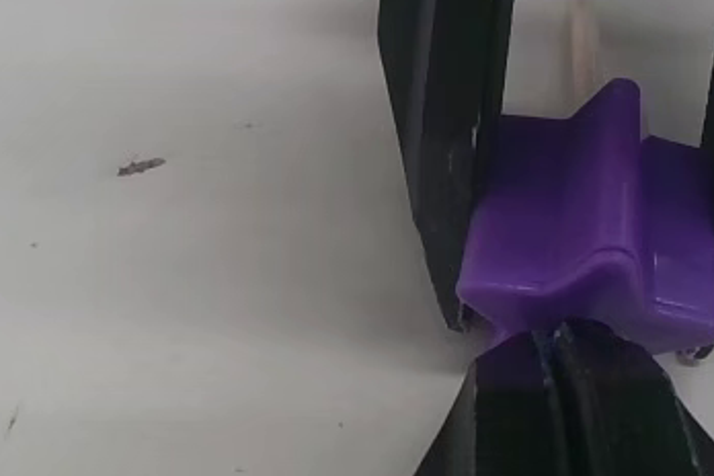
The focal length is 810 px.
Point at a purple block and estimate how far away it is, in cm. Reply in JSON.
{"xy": [593, 218], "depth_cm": 9.0}
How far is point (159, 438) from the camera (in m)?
0.10
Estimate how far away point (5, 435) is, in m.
0.10
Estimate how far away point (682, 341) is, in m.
0.10
